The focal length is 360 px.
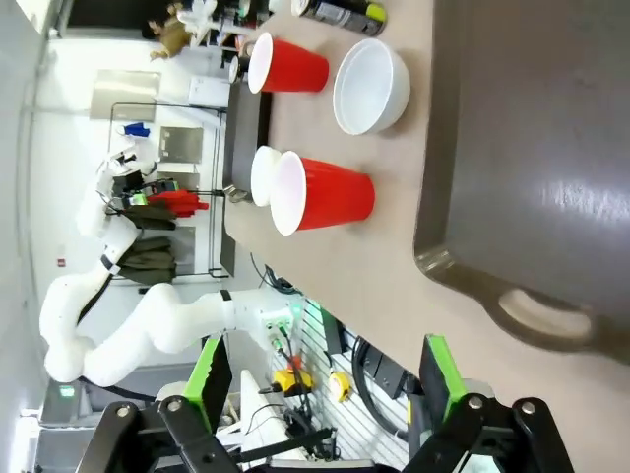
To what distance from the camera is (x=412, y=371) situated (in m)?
0.381

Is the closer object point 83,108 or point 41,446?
point 41,446

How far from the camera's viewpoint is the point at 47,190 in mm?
3494

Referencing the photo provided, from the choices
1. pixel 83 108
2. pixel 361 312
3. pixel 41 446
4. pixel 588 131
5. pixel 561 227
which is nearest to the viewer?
pixel 588 131

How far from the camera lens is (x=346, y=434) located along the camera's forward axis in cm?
76.8

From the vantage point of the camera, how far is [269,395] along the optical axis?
1.077 m

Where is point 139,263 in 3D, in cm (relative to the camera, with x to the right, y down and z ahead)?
(-219.9, 23.9, 407.0)

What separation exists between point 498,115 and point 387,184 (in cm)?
17.2

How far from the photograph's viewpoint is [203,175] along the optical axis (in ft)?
13.906

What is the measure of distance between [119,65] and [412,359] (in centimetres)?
477.2

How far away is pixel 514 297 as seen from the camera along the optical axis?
0.266m

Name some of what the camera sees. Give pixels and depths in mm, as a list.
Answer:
- red cup (325, 192): 391 mm

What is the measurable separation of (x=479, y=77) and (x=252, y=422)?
1139 mm

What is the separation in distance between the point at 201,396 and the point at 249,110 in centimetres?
86.2

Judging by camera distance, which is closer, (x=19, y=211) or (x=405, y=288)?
(x=405, y=288)

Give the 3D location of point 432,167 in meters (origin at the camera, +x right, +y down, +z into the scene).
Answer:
(0.111, -0.074, 0.323)

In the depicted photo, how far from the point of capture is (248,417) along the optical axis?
1.151 meters

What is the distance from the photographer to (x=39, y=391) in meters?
3.257
